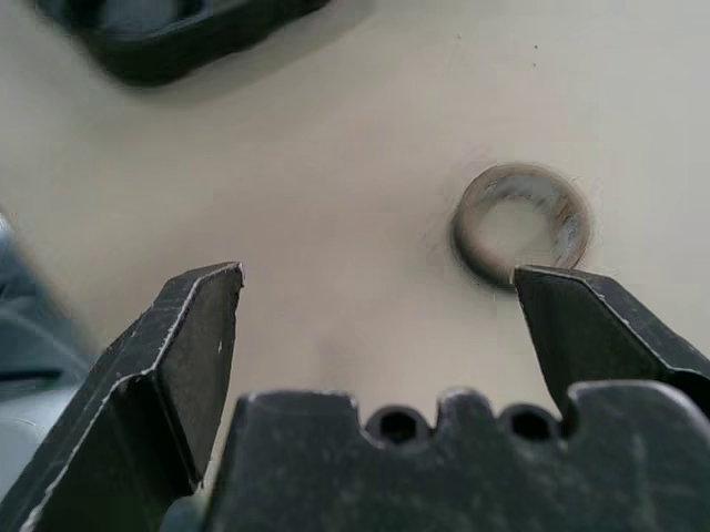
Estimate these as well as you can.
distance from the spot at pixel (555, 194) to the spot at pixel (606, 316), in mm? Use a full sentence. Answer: The vector from the spot at pixel (555, 194) to the spot at pixel (606, 316) has a length of 131 mm.
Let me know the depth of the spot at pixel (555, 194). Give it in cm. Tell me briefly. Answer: The depth of the spot at pixel (555, 194) is 18.7 cm.
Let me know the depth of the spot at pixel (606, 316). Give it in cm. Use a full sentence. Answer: The spot at pixel (606, 316) is at a depth of 7.0 cm.
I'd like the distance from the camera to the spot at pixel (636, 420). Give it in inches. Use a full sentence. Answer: The spot at pixel (636, 420) appears at a camera distance of 1.9 in.
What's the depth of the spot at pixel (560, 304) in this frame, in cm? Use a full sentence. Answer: The z-distance from the camera to the spot at pixel (560, 304) is 8.5 cm.
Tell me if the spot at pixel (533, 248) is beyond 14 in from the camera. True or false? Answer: false
